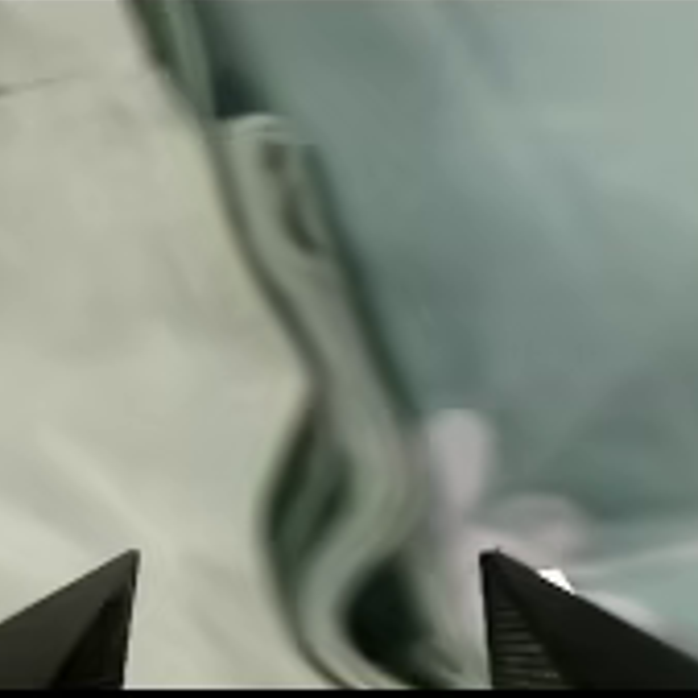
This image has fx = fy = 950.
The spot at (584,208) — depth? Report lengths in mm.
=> 136 millimeters.
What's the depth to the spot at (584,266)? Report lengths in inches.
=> 5.5 inches.
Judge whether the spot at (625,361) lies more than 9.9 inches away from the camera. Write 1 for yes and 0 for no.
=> 0
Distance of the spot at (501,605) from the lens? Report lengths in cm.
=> 17.6 centimeters.
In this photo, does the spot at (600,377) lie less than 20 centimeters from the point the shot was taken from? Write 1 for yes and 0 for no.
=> 1
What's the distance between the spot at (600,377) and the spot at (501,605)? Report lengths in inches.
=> 2.1 inches.
